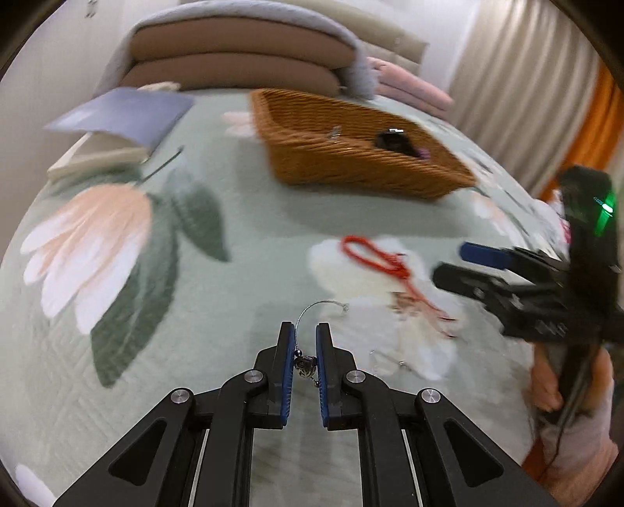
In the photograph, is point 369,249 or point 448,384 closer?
point 448,384

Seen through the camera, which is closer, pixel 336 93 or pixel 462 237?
pixel 462 237

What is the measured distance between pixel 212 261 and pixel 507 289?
0.192 m

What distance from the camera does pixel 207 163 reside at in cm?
23.0

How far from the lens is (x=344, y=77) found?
609 mm

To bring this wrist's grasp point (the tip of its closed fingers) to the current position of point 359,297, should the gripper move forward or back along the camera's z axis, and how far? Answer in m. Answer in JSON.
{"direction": "forward", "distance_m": 0.037}

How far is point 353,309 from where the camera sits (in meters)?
0.160

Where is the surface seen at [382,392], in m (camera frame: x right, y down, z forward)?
(0.024, 0.040, 0.067)

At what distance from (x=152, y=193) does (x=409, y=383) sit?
0.860 feet

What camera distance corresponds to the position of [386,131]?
0.259 metres

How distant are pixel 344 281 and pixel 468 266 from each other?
0.165 metres

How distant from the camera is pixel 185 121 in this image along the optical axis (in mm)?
298

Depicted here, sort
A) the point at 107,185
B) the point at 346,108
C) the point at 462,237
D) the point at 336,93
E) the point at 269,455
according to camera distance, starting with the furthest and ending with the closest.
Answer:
the point at 336,93 → the point at 346,108 → the point at 462,237 → the point at 107,185 → the point at 269,455

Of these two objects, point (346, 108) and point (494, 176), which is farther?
point (494, 176)

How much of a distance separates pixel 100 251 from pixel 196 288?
0.310ft

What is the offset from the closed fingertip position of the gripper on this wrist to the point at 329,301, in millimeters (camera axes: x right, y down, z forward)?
(15, -12, 30)

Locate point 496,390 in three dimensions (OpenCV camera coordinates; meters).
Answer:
(0.165, 0.107, 0.139)

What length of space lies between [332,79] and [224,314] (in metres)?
0.722

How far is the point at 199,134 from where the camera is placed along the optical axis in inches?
10.80

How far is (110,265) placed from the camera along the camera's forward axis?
134mm

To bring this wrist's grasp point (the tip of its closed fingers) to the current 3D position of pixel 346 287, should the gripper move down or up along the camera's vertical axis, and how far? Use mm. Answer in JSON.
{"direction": "up", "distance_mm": 20}

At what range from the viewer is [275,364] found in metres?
0.084

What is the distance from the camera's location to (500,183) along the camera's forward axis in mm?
596

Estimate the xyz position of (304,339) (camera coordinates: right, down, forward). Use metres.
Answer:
(-0.002, 0.043, 0.140)

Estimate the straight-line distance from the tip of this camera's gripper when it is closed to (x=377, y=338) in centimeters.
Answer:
5.3

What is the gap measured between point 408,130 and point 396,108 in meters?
0.708

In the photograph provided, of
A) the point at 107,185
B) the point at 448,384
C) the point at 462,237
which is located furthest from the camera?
the point at 462,237
